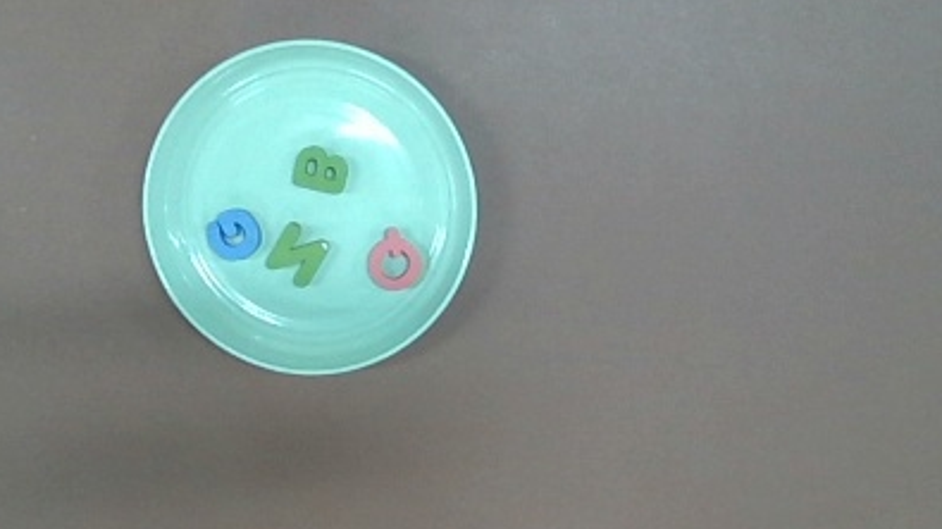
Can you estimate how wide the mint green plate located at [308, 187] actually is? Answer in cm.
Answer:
About 19.7 cm, judging by the image.
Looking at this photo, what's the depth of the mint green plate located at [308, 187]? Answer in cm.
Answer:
The camera is 56.6 cm from the mint green plate located at [308, 187].
